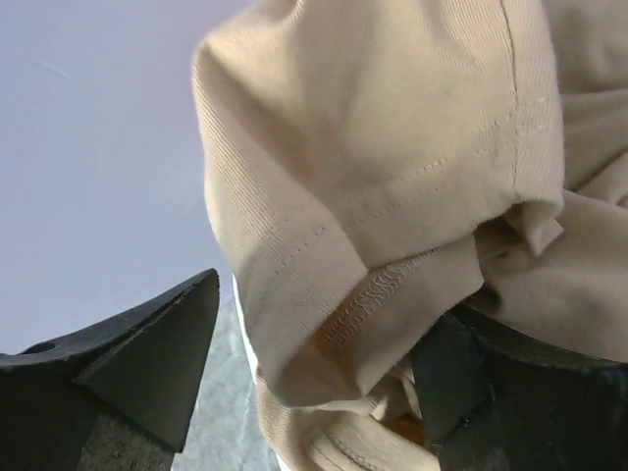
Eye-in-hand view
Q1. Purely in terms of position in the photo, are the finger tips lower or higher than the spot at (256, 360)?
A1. In the photo, the finger tips appear higher than the spot at (256, 360).

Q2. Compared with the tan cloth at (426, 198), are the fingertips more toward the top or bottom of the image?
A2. The fingertips are closer to the bottom edge than the tan cloth at (426, 198).

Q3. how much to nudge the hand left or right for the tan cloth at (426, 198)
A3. To line the gripper up with the tan cloth, it needs to move 3.0 cm to the right.

